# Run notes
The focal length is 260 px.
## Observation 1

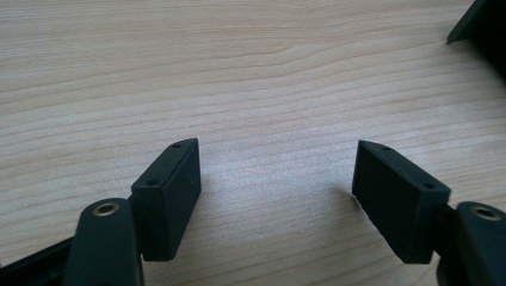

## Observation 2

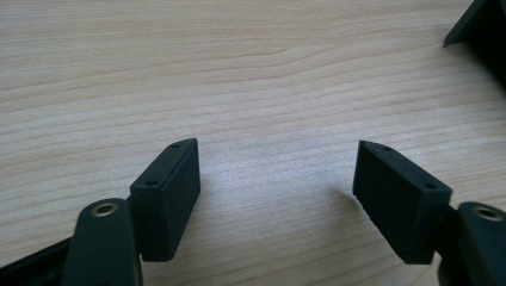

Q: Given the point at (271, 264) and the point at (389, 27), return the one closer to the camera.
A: The point at (271, 264).
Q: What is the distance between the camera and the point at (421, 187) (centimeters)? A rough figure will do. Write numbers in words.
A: Six centimetres.
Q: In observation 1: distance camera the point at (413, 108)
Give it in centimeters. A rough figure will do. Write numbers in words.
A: Fourteen centimetres.
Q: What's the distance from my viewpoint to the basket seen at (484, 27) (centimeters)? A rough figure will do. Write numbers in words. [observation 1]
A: Sixteen centimetres.
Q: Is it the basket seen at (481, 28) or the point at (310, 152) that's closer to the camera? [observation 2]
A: The point at (310, 152).
